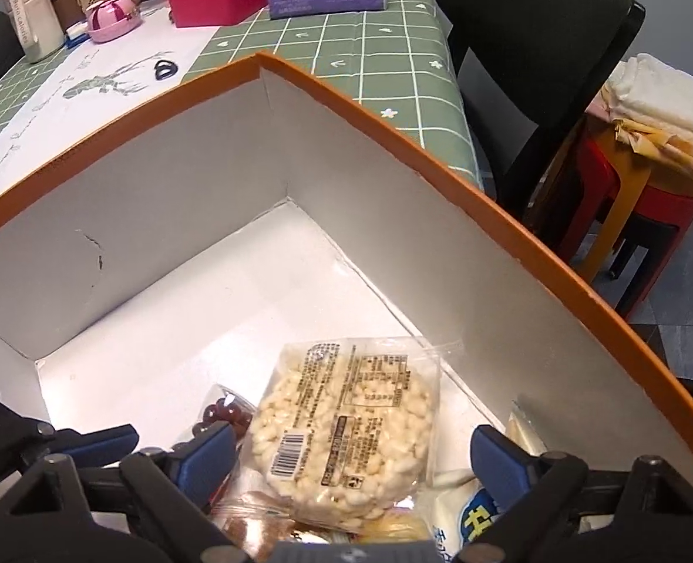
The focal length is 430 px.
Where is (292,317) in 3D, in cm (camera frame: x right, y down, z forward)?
(-2.9, 1.9, 23.9)

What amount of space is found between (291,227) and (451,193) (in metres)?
0.141

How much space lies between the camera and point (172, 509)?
67 millimetres

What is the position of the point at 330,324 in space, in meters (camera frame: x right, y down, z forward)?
(-0.009, 0.023, 0.235)

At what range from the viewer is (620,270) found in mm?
1051

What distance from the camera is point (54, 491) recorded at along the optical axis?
7.0 centimetres

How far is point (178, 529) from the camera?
61 millimetres

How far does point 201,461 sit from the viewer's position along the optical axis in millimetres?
105

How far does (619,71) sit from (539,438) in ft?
2.430

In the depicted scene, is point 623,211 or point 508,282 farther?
point 623,211

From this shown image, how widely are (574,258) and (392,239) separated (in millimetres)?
791

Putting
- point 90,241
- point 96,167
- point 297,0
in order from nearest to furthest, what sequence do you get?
point 96,167 < point 90,241 < point 297,0

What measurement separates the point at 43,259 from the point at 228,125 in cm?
12.3

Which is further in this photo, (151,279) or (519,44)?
(519,44)

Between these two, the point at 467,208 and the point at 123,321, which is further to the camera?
the point at 123,321

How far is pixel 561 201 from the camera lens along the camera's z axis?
0.825 m

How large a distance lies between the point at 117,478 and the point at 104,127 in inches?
6.52

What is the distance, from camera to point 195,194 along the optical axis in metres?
0.238

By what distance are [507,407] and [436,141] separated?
0.223 m

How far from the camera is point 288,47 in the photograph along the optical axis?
44.2cm

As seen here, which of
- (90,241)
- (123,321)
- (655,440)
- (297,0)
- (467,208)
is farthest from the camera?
(297,0)

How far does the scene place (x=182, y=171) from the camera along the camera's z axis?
0.732 feet

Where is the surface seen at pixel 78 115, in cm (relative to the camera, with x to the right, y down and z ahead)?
(-30.4, -19.6, 41.0)
